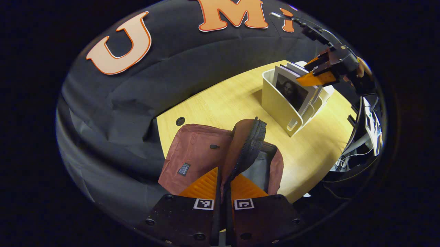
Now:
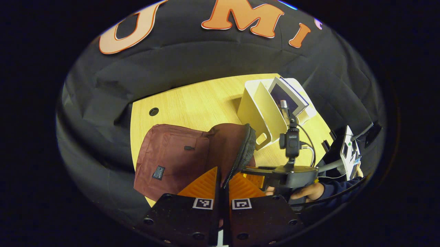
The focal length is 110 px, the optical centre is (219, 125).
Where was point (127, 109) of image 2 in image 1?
[152, 124]
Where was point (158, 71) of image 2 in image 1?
[174, 81]
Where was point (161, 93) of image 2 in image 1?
[182, 102]
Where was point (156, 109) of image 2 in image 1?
[182, 118]
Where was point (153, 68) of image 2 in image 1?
[168, 79]
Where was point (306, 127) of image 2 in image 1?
[329, 105]
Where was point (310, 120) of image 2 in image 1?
[331, 98]
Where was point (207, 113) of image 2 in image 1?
[234, 111]
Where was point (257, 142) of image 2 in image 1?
[288, 129]
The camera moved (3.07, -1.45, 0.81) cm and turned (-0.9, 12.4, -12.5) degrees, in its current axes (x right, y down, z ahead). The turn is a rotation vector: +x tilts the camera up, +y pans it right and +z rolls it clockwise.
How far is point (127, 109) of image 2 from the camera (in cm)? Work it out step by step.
Match in image 1: (152, 124)
Lens distortion: too large to triangulate
Depth by eye: about 49.3 cm
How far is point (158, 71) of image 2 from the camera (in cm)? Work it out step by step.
Match in image 1: (174, 81)
Lens distortion: too large to triangulate
Depth by eye: about 40.6 cm
